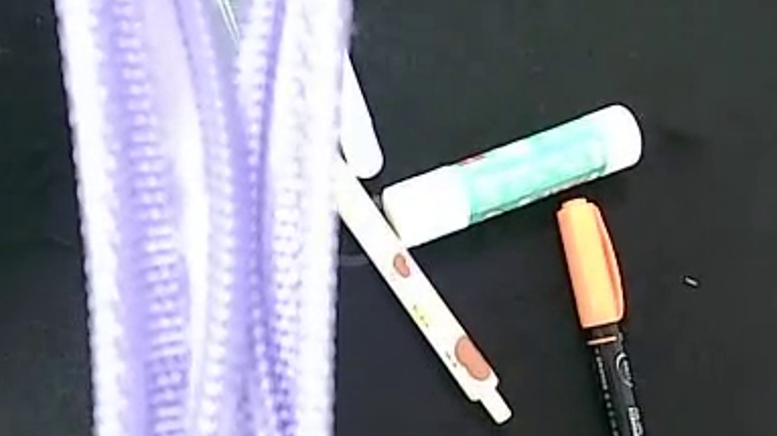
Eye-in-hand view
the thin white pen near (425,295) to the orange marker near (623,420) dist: 74 millimetres.
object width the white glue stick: 19 millimetres.
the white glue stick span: 82 millimetres.
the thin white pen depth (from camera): 284 millimetres.
